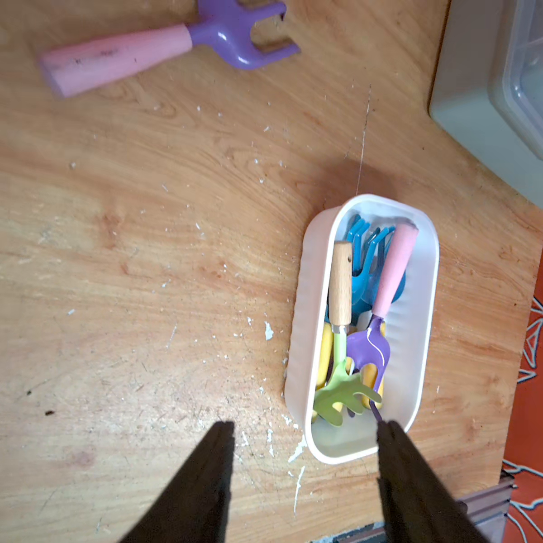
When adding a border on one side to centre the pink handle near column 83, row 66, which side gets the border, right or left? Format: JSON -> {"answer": "left"}
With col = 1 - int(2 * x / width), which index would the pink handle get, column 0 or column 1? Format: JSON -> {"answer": "column 1"}
